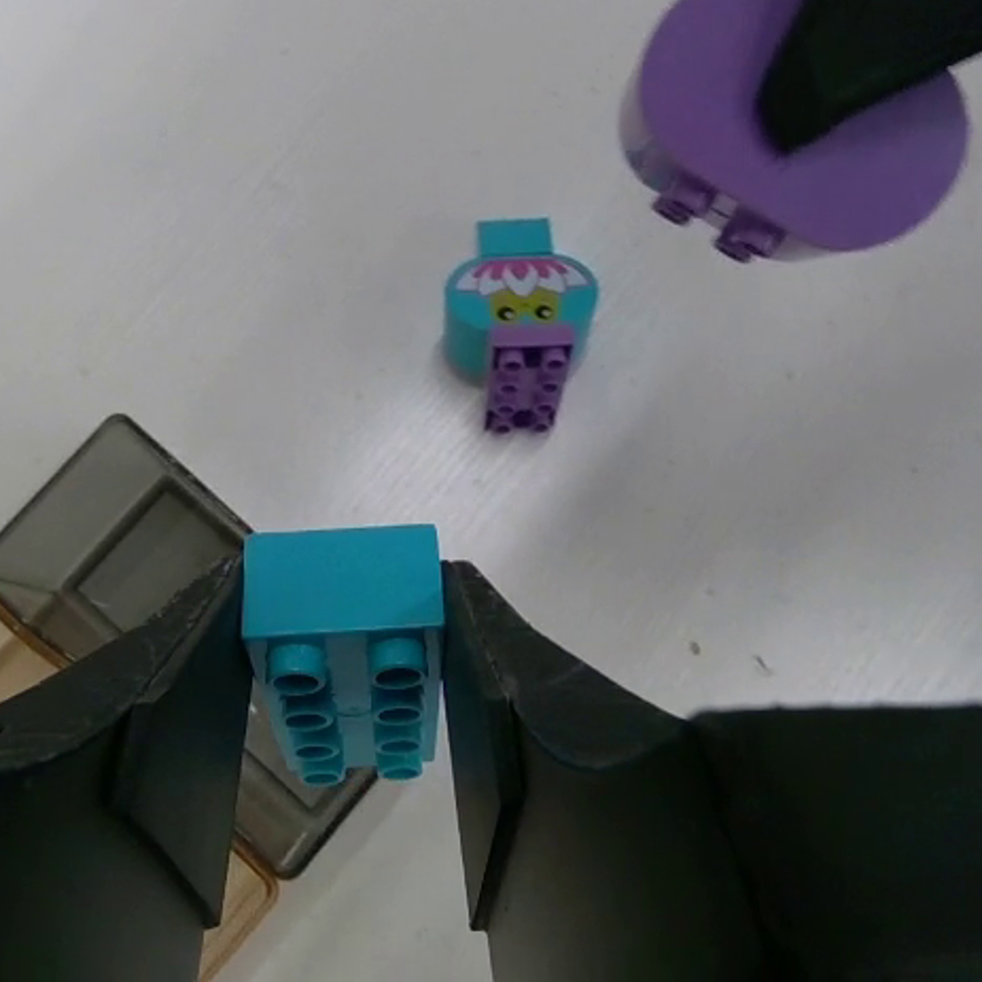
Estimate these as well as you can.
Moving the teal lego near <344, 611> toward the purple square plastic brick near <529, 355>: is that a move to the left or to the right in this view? Right
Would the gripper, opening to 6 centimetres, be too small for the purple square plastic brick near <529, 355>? No
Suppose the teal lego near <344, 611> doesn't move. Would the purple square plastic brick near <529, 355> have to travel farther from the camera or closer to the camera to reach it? Closer
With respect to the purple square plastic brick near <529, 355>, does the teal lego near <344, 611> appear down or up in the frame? Down
